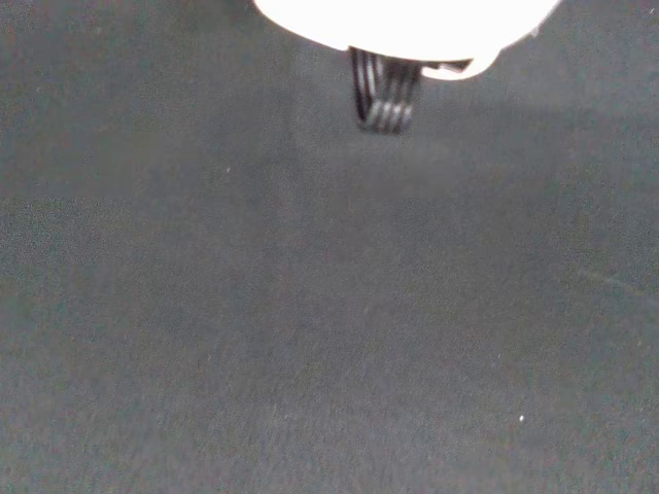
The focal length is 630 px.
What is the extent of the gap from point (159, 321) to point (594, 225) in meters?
0.175

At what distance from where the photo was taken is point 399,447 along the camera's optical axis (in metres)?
0.240

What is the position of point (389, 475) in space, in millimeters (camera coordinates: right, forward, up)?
(22, 240, -87)

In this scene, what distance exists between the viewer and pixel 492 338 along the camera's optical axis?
240 mm

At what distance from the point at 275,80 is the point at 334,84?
0.025m

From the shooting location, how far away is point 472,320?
24.2cm

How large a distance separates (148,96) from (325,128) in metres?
0.077

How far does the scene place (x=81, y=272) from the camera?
26.4cm

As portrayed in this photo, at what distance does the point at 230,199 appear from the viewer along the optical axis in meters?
0.259

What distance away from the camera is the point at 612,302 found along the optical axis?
23.6cm

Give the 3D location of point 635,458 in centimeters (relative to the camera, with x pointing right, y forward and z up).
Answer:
(11.0, 23.0, -7.6)

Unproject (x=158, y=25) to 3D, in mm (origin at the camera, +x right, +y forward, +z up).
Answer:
(-74, 269, 95)

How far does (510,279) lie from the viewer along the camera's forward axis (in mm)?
241

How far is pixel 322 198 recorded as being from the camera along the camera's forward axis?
0.254 meters

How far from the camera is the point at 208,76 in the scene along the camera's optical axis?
0.868ft

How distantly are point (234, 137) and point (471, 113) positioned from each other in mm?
96

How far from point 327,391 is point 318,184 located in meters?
0.083

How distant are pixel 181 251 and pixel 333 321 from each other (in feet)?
0.226
